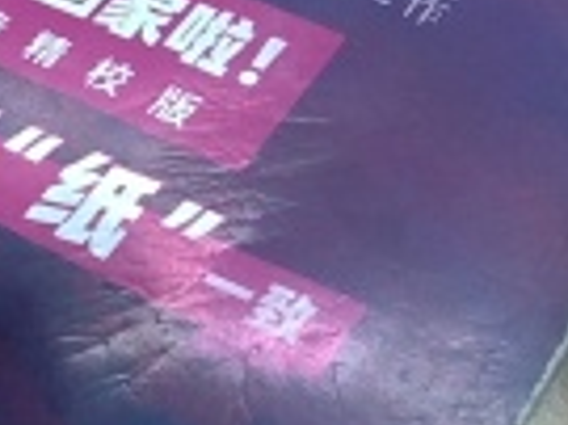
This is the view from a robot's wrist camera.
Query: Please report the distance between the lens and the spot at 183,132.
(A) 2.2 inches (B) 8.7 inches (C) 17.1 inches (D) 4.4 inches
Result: D
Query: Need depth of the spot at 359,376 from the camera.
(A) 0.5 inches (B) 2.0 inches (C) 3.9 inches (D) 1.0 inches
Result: C
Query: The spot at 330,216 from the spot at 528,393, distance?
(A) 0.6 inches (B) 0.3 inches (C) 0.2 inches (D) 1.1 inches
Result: D
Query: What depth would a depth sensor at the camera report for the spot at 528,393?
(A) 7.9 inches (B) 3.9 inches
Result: B
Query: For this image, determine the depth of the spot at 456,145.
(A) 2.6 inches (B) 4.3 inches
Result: B
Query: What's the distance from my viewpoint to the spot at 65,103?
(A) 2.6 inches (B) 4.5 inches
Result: B
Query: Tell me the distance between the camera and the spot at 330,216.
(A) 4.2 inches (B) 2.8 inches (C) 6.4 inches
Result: A
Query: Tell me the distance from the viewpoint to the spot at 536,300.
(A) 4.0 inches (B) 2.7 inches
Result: A
